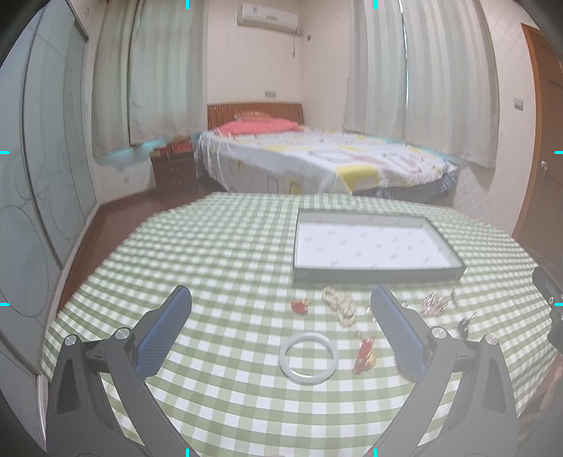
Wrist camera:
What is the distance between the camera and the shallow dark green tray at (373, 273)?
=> about 30 cm
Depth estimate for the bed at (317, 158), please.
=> about 84 cm
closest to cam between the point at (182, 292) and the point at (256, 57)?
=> the point at (182, 292)
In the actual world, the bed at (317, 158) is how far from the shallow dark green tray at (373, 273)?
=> about 64 cm
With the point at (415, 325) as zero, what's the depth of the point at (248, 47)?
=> about 194 cm
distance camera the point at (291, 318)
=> about 27 cm
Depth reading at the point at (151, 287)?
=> about 31 cm
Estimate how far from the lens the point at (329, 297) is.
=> about 29 cm
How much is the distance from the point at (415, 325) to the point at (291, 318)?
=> about 22 cm
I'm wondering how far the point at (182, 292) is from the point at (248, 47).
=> about 301 cm
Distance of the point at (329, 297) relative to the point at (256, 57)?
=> about 296 cm
